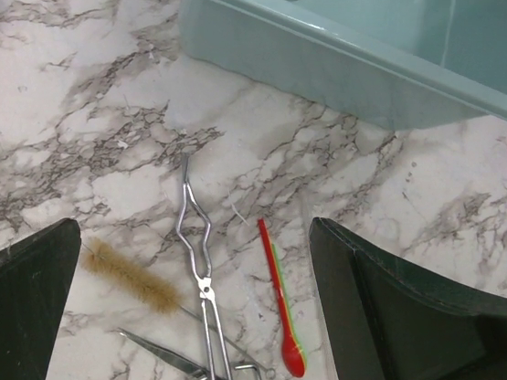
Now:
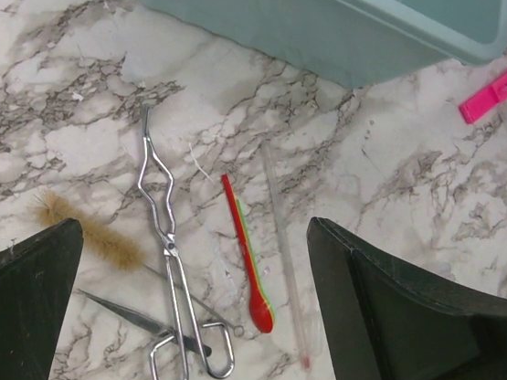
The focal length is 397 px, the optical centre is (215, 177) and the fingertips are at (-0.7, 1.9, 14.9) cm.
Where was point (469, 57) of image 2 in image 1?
out of view
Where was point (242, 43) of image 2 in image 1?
[282, 88]
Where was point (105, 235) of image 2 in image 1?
[145, 279]
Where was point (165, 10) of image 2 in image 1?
[207, 59]
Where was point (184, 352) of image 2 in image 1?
out of view
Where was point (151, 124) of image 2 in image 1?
[190, 169]
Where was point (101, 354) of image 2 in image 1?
out of view
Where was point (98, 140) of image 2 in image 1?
[140, 185]
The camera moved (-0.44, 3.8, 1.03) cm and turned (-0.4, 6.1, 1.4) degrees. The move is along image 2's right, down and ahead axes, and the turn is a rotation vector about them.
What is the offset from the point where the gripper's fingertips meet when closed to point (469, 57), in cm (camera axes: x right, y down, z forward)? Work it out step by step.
In image 1: out of view, so can't triangulate
Depth: about 27.9 cm
Right of the camera: about 18.1 cm
Down from the camera: about -8.6 cm
From the fingertips = (right, down, depth) - fingertips = (18.1, -8.6, 27.9) - (-0.7, 1.9, 14.9) = (18.8, -10.5, 13.0) cm
Between the fingers? no
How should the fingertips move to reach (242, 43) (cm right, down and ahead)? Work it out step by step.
In image 1: (282, 88)
Lens distortion: small
Without the rotation = (282, 88) rotated by (0.4, -6.1, -1.4) degrees = (237, 85)
Parallax in y = 85 - 43 = 42 px
Pixels from centre = 85 - 177 = -92 px
Depth = (focal length * move down - pixels from centre * move ahead) / parallax = (397 * 3.8 - (-92) * 1.03) / 42 = (1508.6 - (-94.76)) / 42 = 1603.36 / 42 = 38.2 cm
Right of the camera = (x - centre x) * depth / focal length = (242 - 215) * 38.2 / 397 = 2.6 cm
Down from the camera = (y - centre y) * depth / focal length = (43 - 177) * 38.2 / 397 = -12.9 cm
From the fingertips = (right, down, depth) - fingertips = (2.6, -12.9, 38.2) - (-0.7, 1.9, 14.9) = (3.3, -14.8, 23.3) cm
Between the fingers? no
